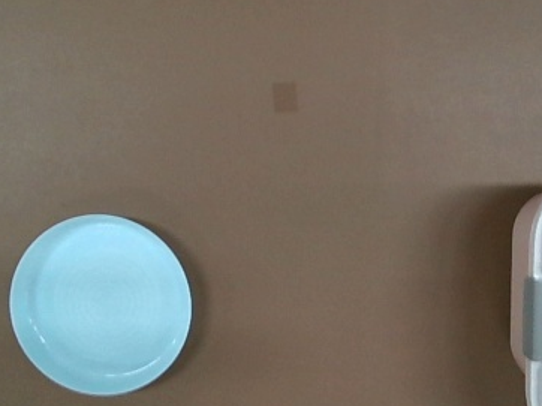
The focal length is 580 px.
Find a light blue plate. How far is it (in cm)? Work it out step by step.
Position in the image: (99, 304)
Endpoints: (9, 304), (190, 304)
Size in pixels = 190 − 9 = 181 px
Real size ≈ 18.9 cm
Distance from the camera = focal length × real size ÷ size in pixels = 580 × 18.9 ÷ 181 = 60.6 cm
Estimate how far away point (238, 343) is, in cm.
60.8
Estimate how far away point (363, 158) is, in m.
0.59
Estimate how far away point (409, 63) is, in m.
0.58
